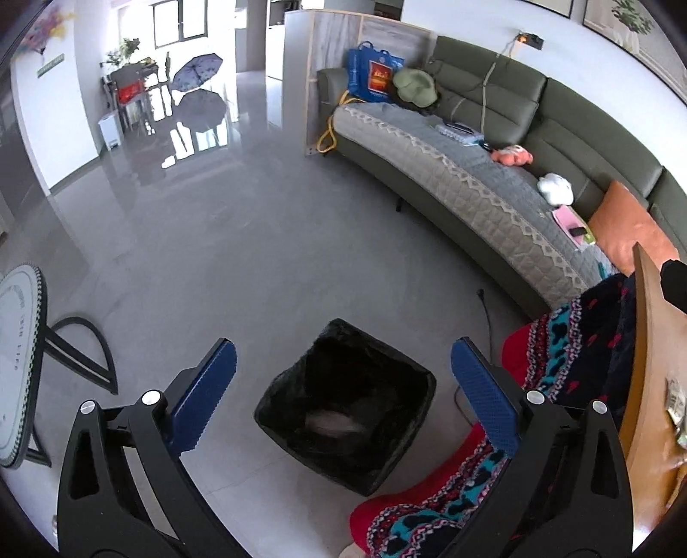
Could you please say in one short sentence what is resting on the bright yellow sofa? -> The sofa is dark greenish-grey rather than bright yellow, and it holds a blue bag, a hat, an orange cushion and other small items.
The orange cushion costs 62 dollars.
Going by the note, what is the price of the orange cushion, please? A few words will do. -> 62 dollars
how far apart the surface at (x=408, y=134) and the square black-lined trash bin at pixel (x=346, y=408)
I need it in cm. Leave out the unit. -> 104.7
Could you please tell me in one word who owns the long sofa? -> Unknown
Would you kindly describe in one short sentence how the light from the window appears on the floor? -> Bright window light reflects off the glossy floor at the far end of the room.
